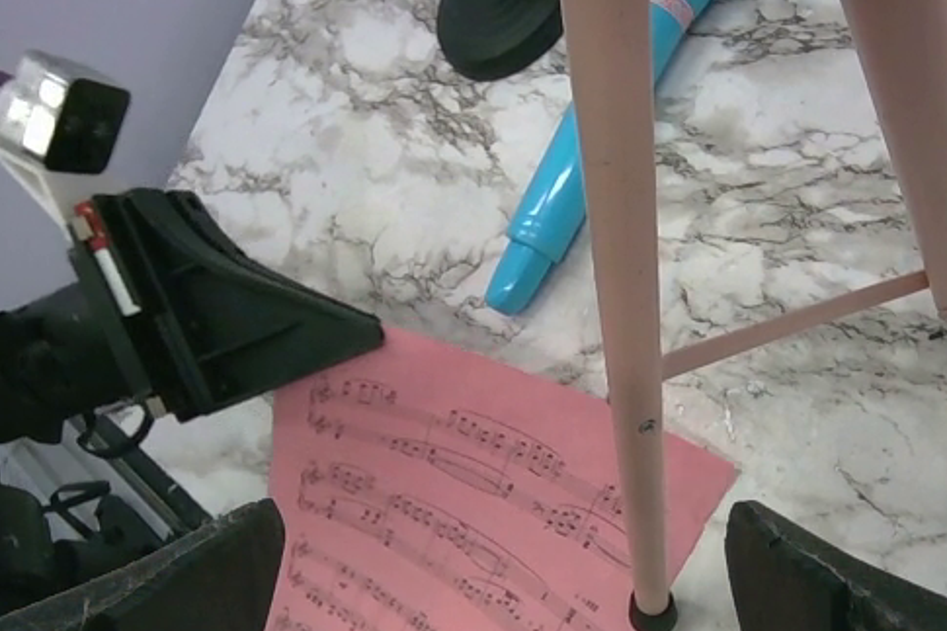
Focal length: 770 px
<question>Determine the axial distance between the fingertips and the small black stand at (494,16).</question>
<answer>Around 40.0 cm forward.</answer>
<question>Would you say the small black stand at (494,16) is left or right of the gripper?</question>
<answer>Left.</answer>
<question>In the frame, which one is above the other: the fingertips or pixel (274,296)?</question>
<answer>In the frame, pixel (274,296) is above the fingertips.</answer>
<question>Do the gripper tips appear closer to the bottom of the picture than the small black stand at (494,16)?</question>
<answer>Yes.</answer>
